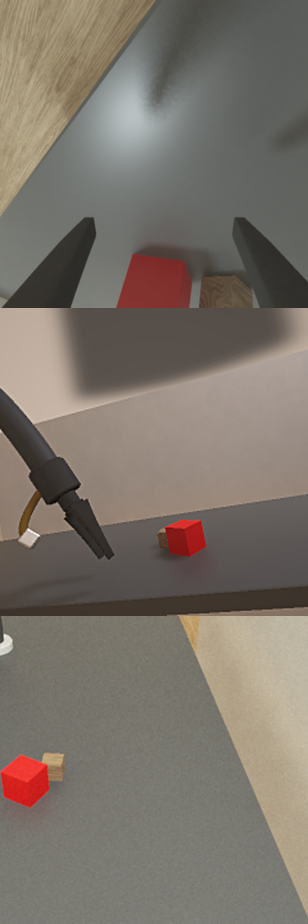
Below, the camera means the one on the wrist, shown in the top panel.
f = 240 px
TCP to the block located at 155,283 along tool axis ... 0.07 m.
